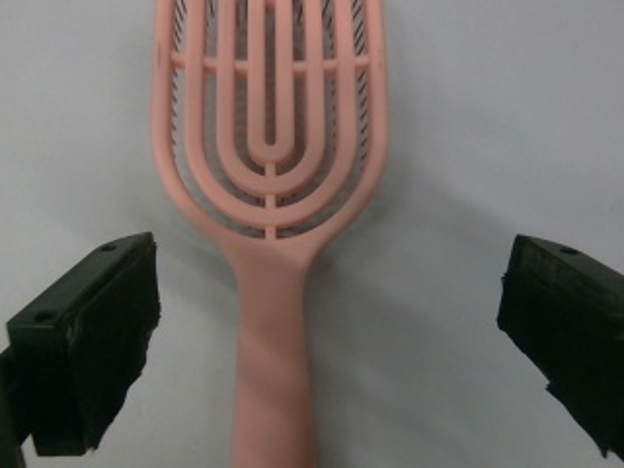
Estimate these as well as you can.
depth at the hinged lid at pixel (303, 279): not found
the pink hairbrush at pixel (272, 195) range from camera: 13 cm
